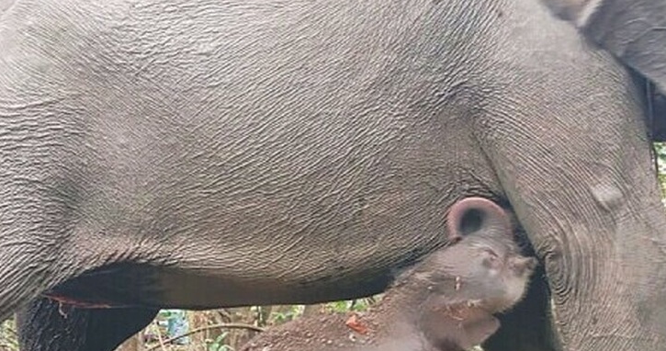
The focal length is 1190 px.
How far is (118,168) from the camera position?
119 inches

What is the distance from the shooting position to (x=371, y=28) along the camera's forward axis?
3.08 metres

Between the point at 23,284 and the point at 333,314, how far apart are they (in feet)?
2.64

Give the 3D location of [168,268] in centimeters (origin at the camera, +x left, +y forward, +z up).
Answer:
(42, 308, -24)

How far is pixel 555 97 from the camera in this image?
2928 mm

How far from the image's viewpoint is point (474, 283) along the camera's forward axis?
2941 millimetres

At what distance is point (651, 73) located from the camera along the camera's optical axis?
3053mm

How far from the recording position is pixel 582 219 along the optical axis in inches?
114

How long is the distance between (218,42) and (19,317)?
4.27 feet

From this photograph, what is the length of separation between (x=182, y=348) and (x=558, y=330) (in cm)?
670

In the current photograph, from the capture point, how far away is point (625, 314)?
2.85m

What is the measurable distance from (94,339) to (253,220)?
42.3 inches

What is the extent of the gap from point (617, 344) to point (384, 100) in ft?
2.74

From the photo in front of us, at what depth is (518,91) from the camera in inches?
116

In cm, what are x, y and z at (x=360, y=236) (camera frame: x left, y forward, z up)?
(-7, 305, -16)

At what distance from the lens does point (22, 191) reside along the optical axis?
2971 mm

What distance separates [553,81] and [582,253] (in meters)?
0.43

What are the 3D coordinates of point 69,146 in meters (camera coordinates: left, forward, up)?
(0.66, 3.01, 0.07)
